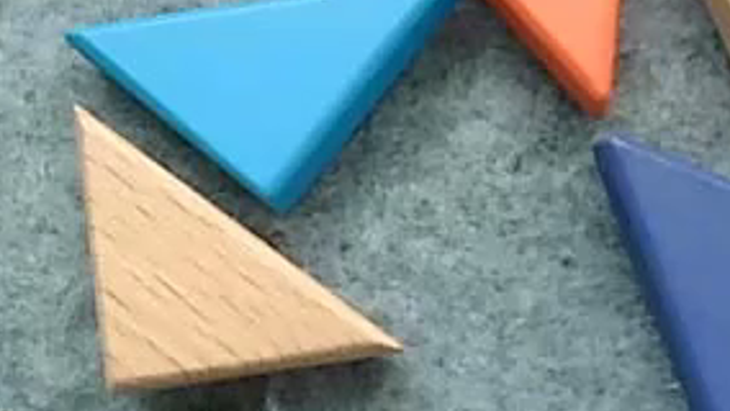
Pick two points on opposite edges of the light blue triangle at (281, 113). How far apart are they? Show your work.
Actual size ~ 2.4 cm
Edges: (264, 1), (296, 202)
Apparent size = sqrt((296 - 264)**2 + (202 - 1)**2) = 204 px
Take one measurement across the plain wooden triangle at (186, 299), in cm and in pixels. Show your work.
Actual size ~ 2.3 cm
Edges: (122, 386), (240, 227)
Apparent size = sqrt((240 - 122)**2 + (386 - 227)**2) = 198 px
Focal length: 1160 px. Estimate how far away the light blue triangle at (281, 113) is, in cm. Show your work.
Distance = focal length * actual size / apparent size = 1160 * 2.4 / 204 = 13.6 cm
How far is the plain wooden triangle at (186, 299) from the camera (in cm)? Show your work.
Distance = focal length * actual size / apparent size = 1160 * 2.3 / 198 = 13.5 cm
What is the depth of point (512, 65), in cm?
13.9
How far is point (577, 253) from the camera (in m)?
0.136
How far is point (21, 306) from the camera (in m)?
0.146
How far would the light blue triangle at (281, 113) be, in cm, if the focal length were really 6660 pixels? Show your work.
Distance = focal length * actual size / apparent size = 6660 * 2.4 / 204 = 78.4 cm
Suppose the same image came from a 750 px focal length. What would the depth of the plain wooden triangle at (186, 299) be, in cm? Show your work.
Distance = focal length * actual size / apparent size = 750 * 2.3 / 198 = 8.7 cm
